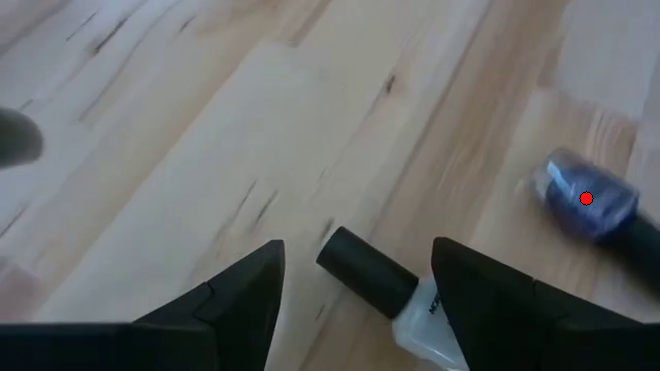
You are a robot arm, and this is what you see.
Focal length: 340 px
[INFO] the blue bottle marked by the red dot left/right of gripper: right
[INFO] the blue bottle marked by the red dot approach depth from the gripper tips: 1 cm
